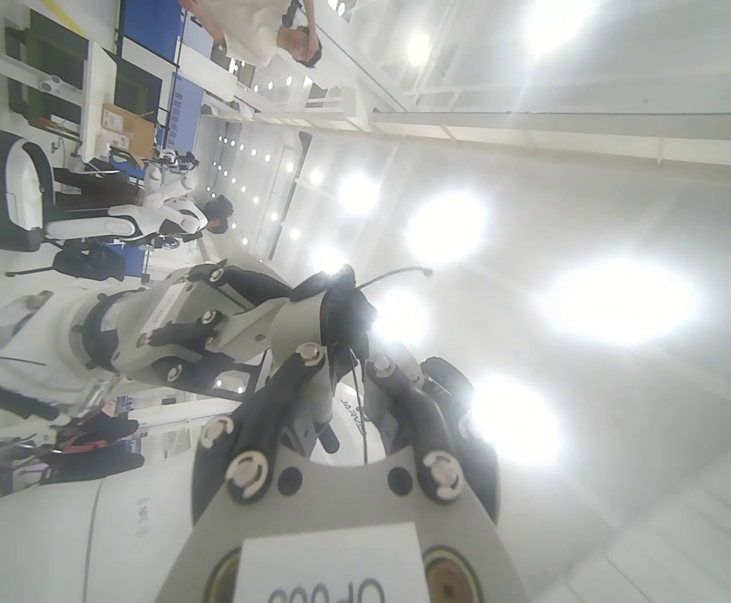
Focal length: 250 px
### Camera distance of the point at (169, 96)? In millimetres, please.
4958

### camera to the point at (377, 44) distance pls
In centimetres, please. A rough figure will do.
444

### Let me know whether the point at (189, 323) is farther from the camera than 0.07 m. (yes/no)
Yes.

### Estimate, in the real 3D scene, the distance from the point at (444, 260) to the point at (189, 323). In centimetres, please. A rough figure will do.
394

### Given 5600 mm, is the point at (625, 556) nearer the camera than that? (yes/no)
Yes.

